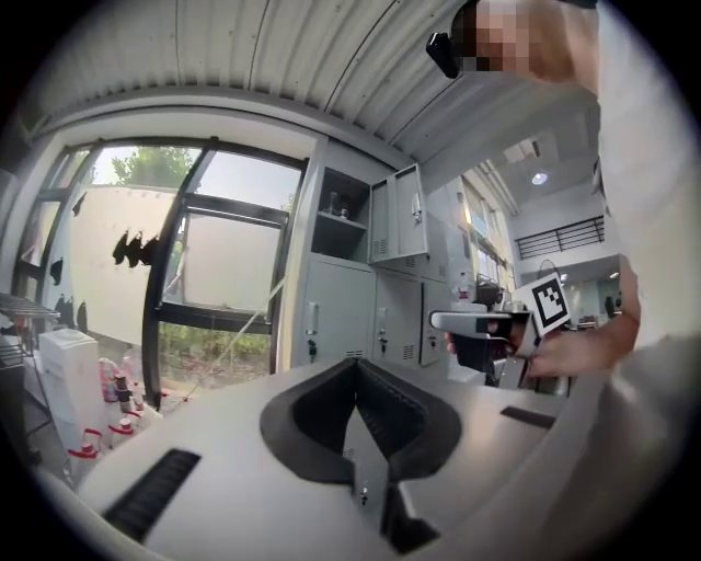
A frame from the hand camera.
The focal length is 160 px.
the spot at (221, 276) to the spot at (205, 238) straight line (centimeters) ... 33.8
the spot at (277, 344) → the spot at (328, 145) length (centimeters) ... 172.9
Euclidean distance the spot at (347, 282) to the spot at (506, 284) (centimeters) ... 586.4
